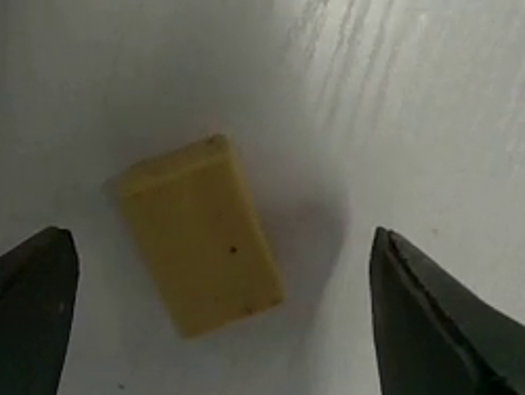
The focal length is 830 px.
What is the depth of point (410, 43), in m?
0.154
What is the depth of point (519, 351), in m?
0.091
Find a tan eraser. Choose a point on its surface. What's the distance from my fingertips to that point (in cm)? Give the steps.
Where the fingertips would meet: at (219, 249), depth: about 14.9 cm
Tan eraser: at (185, 202), depth: about 14.6 cm
Forward = object depth - fingertip depth = 14.6 - 14.9 = -0.3 cm
Right of the fingertips: about -0.6 cm
Down from the fingertips: about -0.9 cm
Total distance = sqrt(forward^2 + right^2 + down^2) = sqrt((-0.3)^2 + (-0.6)^2 + (-0.9)^2) = 1.1 cm
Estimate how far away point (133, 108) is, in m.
0.150
